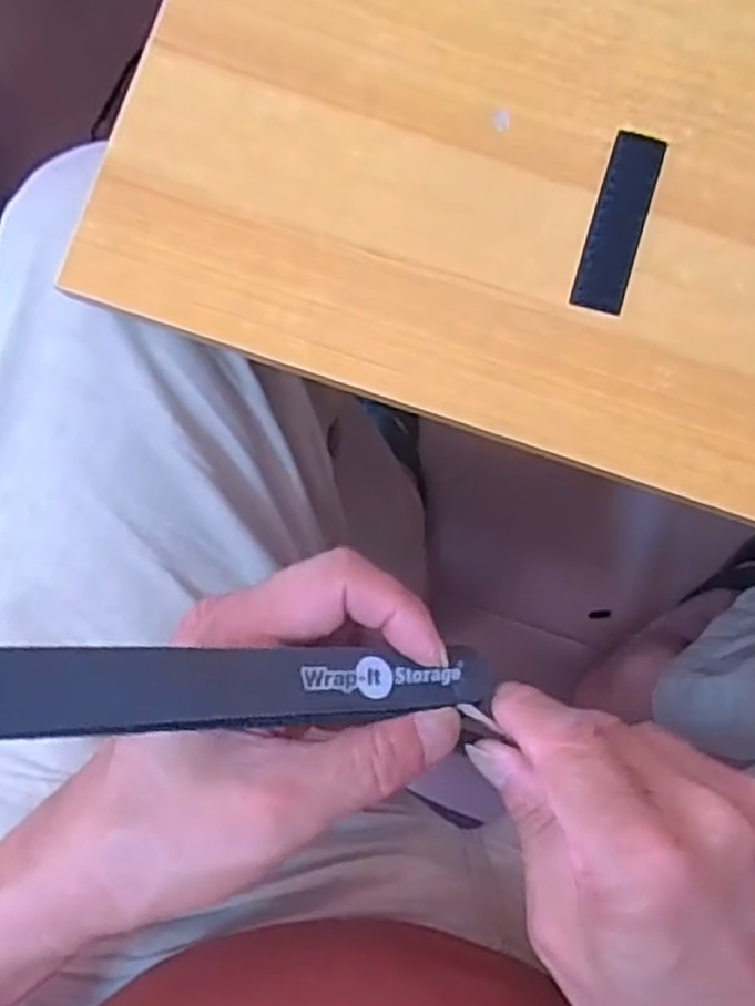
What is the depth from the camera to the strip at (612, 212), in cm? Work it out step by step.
Opposite edges: (642, 134), (592, 310)
Real span parallel to the image plane ≈ 6.8 cm
Span in pixels = sqrt((642 - 592)^2 + (310 - 134)^2) = 183 px
Focal length ≈ 820 px
Depth = focal length * real span / span in pixels = 820 * 6.8 / 183 = 30.5 cm
